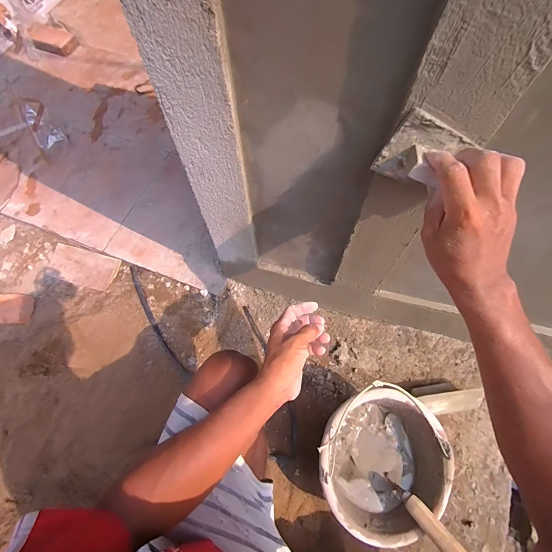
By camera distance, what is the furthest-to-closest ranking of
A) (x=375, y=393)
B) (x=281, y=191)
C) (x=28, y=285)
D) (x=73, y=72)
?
(x=73, y=72) → (x=28, y=285) → (x=375, y=393) → (x=281, y=191)

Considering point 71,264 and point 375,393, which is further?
point 71,264

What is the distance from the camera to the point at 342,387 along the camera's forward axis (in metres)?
0.73

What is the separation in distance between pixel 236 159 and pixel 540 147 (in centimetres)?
33.7

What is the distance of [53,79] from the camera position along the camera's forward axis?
3.555 feet

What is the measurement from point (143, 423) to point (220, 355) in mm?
336

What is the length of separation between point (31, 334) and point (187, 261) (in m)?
0.47

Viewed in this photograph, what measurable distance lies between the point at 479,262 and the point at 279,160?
266mm

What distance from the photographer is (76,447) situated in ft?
2.02

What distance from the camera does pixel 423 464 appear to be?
58.2 centimetres

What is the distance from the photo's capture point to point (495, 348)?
0.28m

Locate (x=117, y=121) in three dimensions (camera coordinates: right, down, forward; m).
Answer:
(-0.543, -0.529, 1.026)

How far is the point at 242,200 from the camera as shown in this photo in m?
0.48

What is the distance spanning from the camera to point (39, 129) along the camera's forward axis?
3.110 ft

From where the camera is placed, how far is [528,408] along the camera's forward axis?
26.1cm

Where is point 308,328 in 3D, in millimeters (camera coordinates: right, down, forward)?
(43, 70, 397)

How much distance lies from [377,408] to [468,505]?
0.979 feet

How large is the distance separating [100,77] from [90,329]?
918 millimetres

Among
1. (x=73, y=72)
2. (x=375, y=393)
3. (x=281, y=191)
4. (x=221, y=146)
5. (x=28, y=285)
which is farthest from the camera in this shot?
(x=73, y=72)

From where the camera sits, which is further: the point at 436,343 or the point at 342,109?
the point at 436,343

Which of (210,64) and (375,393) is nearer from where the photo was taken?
(210,64)

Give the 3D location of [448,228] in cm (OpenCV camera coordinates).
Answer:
(16.0, -4.4, 27.7)

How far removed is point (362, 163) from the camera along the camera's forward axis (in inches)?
14.59
